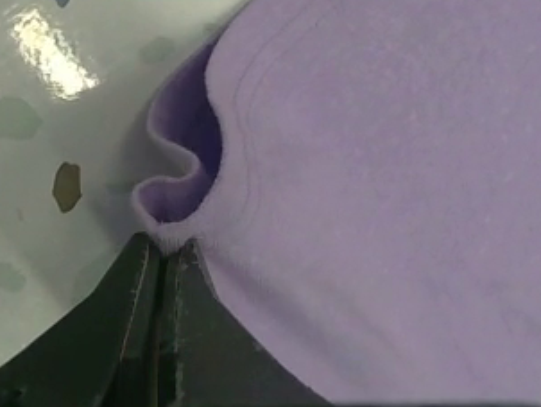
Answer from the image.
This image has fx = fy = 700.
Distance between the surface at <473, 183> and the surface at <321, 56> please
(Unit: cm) Roughly 8.8 cm.
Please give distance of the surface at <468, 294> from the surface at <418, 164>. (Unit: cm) Roughly 6.3 cm.
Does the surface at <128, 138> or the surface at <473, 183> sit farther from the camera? The surface at <473, 183>.
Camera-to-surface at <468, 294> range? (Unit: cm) Roughly 28.8 cm.
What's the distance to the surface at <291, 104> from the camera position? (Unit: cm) Roughly 22.3 cm.
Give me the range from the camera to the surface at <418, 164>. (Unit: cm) Roughly 25.8 cm.
